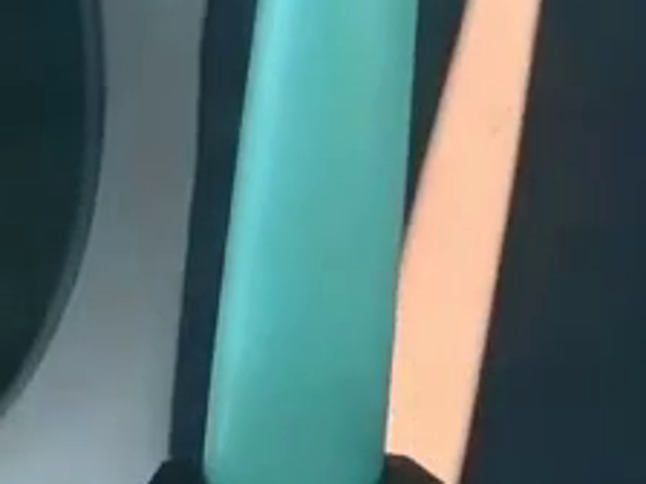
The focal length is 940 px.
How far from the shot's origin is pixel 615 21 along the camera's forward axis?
0.147 m

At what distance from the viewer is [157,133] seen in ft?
0.556

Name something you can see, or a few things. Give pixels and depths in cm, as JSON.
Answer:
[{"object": "spoon", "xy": [292, 275], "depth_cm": 9.9}]

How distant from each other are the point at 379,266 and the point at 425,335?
0.202ft

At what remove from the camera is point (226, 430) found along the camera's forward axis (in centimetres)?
9.8

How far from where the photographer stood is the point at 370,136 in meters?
0.100

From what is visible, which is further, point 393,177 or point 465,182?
point 465,182

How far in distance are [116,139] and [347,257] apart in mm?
83

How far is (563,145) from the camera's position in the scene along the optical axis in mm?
153

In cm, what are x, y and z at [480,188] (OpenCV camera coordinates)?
(2.4, -0.8, 15.3)

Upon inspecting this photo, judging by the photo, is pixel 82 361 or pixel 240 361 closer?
pixel 240 361

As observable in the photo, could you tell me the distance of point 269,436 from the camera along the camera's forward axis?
0.320 feet

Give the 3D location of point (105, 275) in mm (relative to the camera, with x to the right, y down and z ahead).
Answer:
(-43, 6, 179)

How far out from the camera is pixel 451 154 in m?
0.152

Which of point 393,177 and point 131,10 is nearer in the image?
point 393,177

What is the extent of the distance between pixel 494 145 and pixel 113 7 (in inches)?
2.70

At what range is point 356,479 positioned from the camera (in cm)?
9.8

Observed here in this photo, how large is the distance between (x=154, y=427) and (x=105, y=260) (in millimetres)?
37
